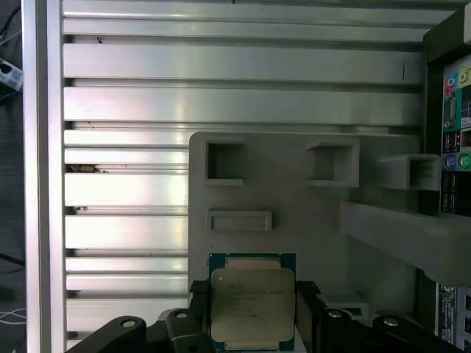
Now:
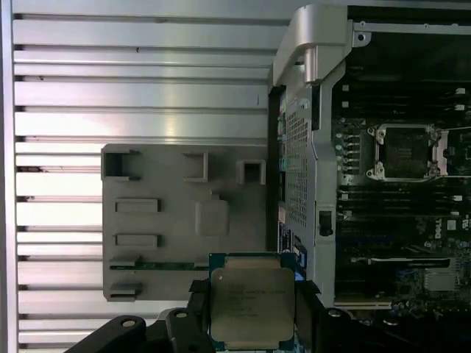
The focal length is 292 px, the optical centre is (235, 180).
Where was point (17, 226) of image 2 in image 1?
[65, 249]
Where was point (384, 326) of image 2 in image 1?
on the gripper
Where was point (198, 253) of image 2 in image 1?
[320, 286]
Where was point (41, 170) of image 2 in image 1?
[98, 169]
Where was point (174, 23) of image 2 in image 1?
out of view
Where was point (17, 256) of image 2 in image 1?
[65, 290]
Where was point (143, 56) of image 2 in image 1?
[242, 9]
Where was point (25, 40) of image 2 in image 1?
out of view
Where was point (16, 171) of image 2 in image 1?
[64, 171]
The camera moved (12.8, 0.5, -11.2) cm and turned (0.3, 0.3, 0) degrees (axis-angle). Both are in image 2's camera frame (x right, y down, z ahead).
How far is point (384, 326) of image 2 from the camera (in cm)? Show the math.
Match in image 1: it moves with the camera, so can't triangulate
Estimated depth ~ 10.4 cm
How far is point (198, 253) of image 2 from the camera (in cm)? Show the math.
Match in image 1: (320, 286)
Lens distortion: small
With the camera's turn undone = (320, 286) rotated by (-0.3, -0.3, 0) degrees = (319, 288)
Shift in x = 319 - 198 = 121 px
Pixels from centre = 319 - 235 = 84 px
Depth = (focal length * move right - pixels from centre * move ahead) / shift = (292 * 12.8 - 84 * (-11.2)) / 121 = (3737.6 - (-940.8)) / 121 = 4678.4 / 121 = 38.7 cm
